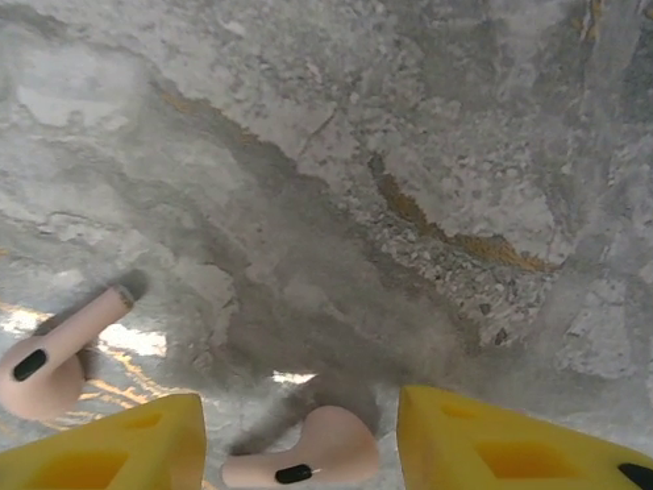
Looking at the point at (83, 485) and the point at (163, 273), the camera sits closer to the point at (83, 485).
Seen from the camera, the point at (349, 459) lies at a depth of 0.105 m.
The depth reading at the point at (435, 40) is 0.086 m.
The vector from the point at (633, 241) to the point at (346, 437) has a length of 0.065 m.
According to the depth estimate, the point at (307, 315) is 0.101 m from the camera.
